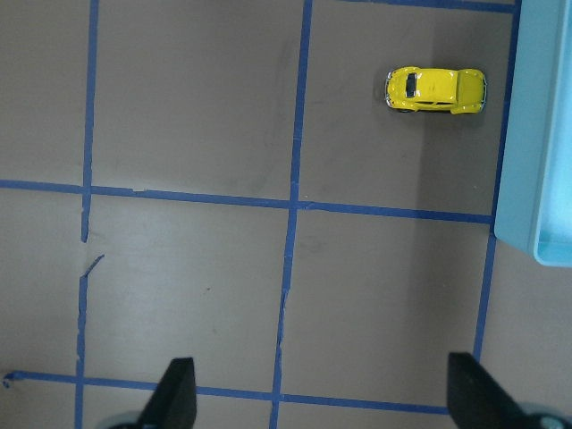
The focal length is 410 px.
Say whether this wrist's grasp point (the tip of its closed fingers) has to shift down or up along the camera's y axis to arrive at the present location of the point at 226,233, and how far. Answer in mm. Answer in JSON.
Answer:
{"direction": "up", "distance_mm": 33}

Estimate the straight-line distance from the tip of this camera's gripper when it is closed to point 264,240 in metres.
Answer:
0.343

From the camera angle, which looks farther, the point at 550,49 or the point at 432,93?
the point at 432,93

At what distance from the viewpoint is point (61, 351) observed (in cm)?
51.6

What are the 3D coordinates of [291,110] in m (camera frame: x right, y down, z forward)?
(0.000, -0.118, 0.483)

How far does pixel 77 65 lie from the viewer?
0.480 meters

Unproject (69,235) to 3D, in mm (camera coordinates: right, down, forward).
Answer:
(-270, 29, 501)

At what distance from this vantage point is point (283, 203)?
494 mm

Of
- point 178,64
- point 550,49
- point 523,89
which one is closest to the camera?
point 550,49

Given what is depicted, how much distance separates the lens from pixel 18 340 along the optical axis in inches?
20.30

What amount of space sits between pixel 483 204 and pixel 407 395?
254 mm

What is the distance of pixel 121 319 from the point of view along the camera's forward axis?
51.1 cm

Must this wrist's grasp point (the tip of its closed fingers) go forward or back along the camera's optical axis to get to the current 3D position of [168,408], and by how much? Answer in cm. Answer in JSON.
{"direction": "back", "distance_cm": 4.6}

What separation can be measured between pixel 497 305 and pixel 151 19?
53.2 centimetres

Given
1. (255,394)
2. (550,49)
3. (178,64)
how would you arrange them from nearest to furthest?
(550,49)
(178,64)
(255,394)

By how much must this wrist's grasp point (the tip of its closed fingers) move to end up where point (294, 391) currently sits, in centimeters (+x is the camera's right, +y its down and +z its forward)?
(-0.7, 16.5, 35.7)

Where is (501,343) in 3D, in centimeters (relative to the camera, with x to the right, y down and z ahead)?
(25.9, 16.3, 50.7)

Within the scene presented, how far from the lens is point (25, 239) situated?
1.649 feet

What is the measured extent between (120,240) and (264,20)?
0.312m

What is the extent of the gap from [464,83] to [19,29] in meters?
0.512

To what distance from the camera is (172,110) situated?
48.4cm

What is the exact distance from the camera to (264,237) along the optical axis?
49.8cm

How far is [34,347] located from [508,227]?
1.912 ft

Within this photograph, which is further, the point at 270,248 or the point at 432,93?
the point at 270,248

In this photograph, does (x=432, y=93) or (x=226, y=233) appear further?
(x=226, y=233)

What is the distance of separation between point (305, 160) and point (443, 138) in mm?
164

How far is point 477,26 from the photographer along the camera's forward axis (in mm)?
472
